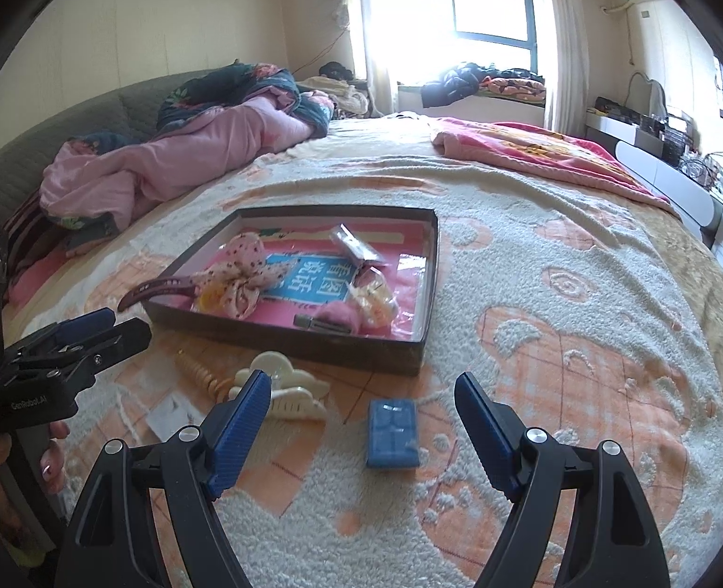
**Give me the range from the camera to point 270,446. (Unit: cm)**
~16.6 cm.

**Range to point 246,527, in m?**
~0.118 m.

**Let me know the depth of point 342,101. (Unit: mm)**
~1821 mm.

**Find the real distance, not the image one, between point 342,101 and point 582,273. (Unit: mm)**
~2140 mm.

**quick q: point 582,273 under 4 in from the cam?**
No.

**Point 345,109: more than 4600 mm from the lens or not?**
No.

